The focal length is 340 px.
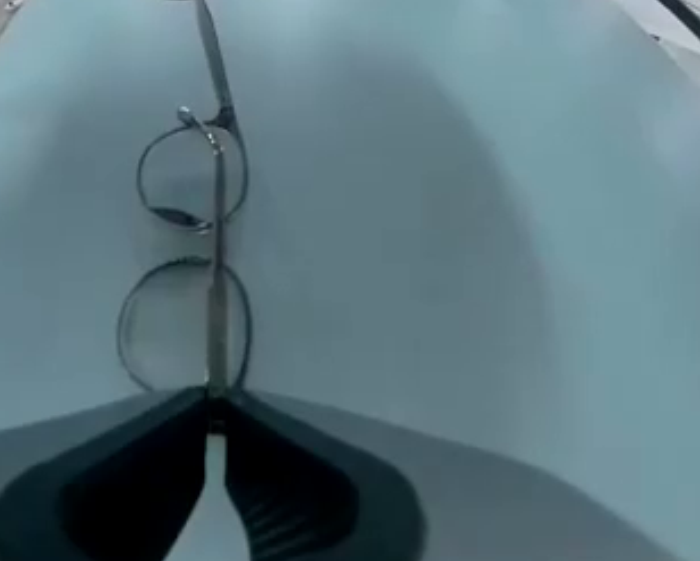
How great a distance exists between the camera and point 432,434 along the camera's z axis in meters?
0.142

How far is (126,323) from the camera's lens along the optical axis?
0.125 metres

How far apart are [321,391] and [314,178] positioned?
10.1cm

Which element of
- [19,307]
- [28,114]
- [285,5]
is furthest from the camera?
[285,5]

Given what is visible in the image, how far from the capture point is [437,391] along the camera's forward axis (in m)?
0.148

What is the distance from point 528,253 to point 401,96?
0.387 feet

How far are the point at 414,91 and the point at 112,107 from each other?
19.8 centimetres

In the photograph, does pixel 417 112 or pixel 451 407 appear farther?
pixel 417 112

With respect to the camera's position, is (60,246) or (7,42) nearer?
(60,246)

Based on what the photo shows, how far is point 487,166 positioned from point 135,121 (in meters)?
0.210

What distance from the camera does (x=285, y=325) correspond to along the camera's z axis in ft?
0.466

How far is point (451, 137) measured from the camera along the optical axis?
20.1 cm

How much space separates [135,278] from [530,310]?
0.611ft

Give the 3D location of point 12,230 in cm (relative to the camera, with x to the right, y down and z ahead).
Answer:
(-17.4, -2.1, 12.1)

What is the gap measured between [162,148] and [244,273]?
8.8cm

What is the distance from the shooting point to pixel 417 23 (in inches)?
9.73

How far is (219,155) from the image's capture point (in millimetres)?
162

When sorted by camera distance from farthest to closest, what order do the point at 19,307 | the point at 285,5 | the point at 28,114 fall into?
the point at 285,5 → the point at 28,114 → the point at 19,307

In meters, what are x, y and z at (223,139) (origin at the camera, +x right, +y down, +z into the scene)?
(-0.065, -0.077, 0.167)

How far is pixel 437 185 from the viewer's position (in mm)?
185

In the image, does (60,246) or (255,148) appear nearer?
(60,246)

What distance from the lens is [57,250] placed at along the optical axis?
4.93 inches

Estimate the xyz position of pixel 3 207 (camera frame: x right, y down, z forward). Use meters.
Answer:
(-0.188, -0.035, 0.122)
